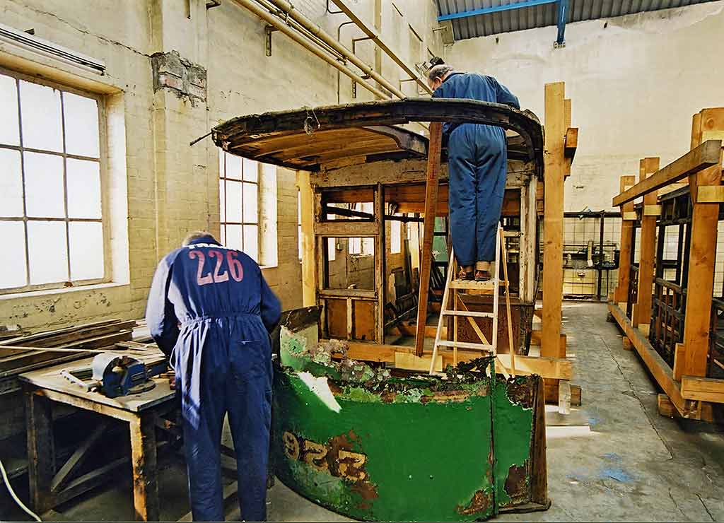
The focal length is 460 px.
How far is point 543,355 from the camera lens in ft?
15.4

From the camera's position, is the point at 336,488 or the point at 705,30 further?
the point at 705,30

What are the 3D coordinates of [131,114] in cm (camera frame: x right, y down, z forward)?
(-228, -146, 459)

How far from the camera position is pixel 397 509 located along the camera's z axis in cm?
288

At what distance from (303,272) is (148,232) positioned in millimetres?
1992

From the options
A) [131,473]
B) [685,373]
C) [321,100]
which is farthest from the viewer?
[321,100]

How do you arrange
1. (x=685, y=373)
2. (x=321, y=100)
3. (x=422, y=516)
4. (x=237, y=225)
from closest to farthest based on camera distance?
(x=422, y=516)
(x=685, y=373)
(x=237, y=225)
(x=321, y=100)

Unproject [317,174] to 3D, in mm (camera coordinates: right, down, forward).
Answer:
(-560, -1098, 5875)

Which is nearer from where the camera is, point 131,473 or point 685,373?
point 131,473

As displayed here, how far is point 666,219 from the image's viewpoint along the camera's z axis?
21.7 ft

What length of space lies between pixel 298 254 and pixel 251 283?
4.55 meters

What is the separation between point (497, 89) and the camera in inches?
166

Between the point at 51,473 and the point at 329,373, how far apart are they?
2032mm

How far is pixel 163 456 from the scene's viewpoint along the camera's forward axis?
148 inches

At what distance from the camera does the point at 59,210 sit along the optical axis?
420 centimetres

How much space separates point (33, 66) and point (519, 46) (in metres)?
12.7

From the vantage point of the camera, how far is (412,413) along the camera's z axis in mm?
2828

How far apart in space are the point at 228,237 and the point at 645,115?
1140cm

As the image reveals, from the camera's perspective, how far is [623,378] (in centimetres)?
610

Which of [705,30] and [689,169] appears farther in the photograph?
[705,30]

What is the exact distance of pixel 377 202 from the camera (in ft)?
18.4

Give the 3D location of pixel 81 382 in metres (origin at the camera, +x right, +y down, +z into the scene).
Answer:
(-1.77, 0.76, 2.92)

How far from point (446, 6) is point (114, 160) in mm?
11714
